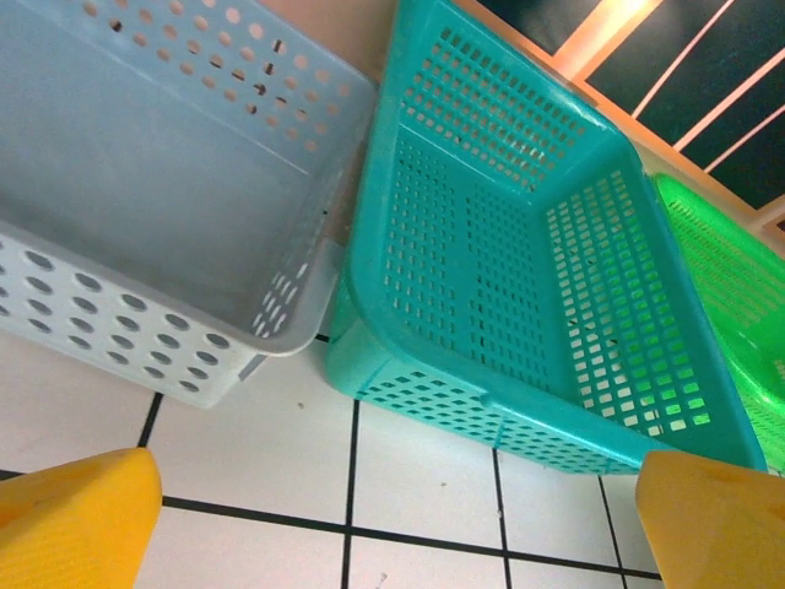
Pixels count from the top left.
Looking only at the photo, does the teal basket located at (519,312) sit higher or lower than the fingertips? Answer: Higher.
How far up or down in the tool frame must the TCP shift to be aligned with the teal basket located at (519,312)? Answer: Down 113 millimeters.
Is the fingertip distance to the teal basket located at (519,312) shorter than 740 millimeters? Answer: Yep.
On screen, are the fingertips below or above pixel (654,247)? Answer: Below.
